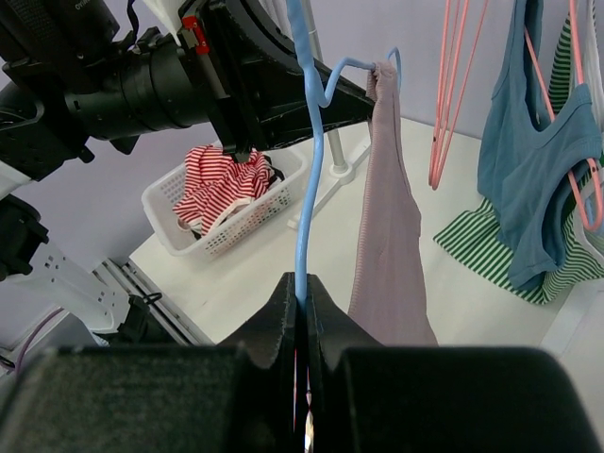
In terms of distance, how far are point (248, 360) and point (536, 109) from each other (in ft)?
1.818

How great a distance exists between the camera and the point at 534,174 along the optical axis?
1.480 ft

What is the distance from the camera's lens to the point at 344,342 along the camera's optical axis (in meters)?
0.077

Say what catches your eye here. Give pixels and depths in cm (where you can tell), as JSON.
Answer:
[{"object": "green striped garment", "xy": [477, 242], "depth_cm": 67.3}, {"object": "hanger", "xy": [312, 189]}]

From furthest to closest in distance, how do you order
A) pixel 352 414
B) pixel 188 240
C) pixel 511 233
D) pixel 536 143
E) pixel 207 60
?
pixel 188 240 → pixel 511 233 → pixel 536 143 → pixel 207 60 → pixel 352 414

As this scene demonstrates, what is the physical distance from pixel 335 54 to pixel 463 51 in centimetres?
34.5

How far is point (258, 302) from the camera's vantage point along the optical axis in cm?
73.2

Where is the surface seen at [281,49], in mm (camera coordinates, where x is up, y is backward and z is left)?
(114, -231, 15)

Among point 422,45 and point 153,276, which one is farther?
point 153,276

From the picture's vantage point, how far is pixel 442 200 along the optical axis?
757 mm

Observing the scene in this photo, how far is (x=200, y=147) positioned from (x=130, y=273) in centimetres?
34.6

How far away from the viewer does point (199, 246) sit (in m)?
0.762

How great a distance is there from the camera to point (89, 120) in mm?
254

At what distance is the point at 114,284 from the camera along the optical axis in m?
0.862

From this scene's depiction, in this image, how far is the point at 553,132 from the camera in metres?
0.377

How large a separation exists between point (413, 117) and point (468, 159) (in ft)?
0.633

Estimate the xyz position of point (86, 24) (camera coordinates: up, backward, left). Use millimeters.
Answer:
(120, -213, 128)

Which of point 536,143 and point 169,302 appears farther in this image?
point 169,302
